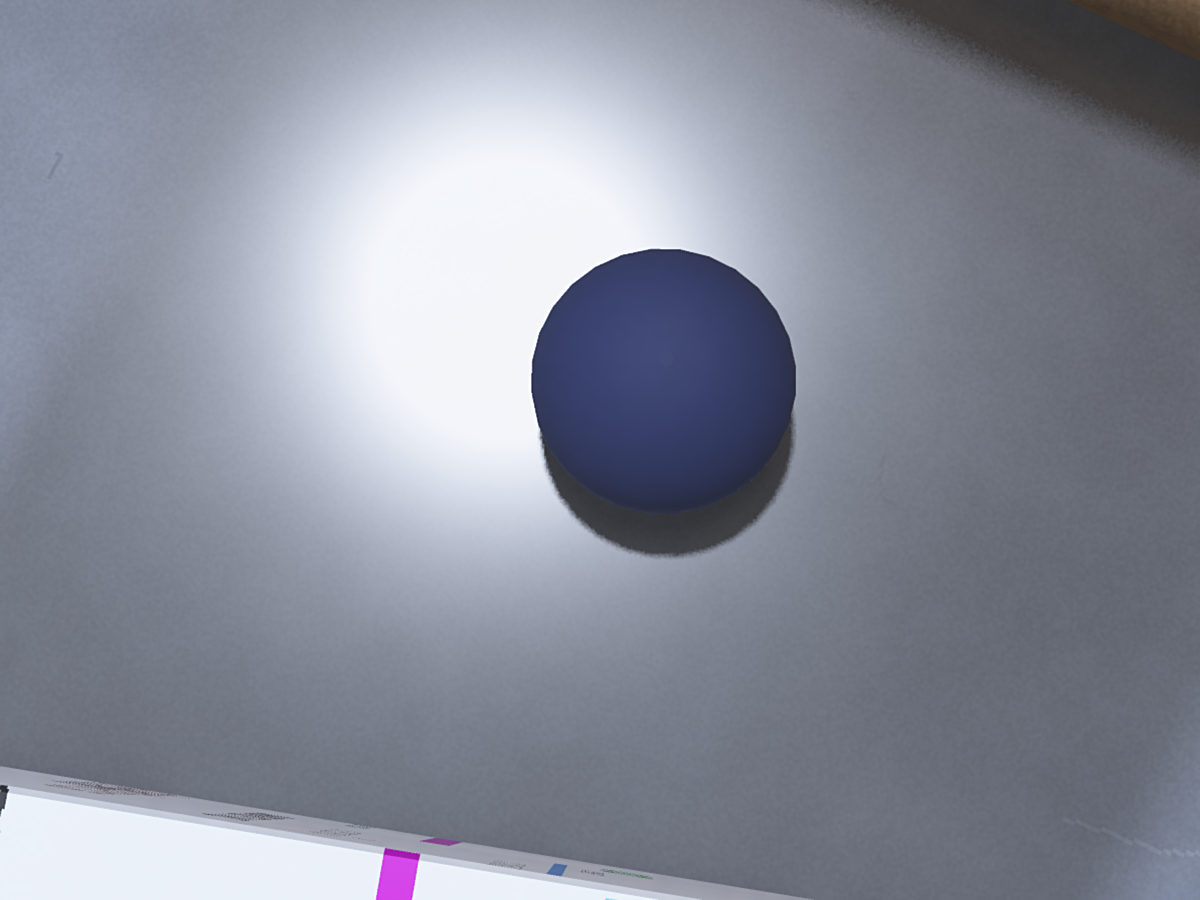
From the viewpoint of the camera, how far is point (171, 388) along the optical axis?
410 millimetres

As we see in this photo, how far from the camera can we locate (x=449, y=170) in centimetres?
41.5

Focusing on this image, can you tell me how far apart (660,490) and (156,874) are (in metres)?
0.106

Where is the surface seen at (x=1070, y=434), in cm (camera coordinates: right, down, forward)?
(7.4, -0.2, 40.9)

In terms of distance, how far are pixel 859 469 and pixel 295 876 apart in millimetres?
137

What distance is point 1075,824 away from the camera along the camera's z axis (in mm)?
401

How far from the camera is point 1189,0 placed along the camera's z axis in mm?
396

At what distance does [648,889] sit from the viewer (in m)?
0.311

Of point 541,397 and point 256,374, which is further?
point 256,374

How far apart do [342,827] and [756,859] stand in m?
0.069

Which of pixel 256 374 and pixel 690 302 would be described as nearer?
pixel 690 302

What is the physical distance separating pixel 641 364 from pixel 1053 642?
84mm

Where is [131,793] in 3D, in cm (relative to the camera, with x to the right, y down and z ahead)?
(-6.6, 4.8, 36.5)

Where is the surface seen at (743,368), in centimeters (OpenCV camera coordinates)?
(2.1, -1.2, 37.4)

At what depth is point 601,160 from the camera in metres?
0.415

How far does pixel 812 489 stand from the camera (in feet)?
1.338

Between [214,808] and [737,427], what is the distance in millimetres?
91

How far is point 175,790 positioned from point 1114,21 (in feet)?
0.631

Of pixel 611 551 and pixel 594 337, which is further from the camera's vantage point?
pixel 611 551

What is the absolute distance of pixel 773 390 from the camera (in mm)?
378

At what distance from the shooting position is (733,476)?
380 mm
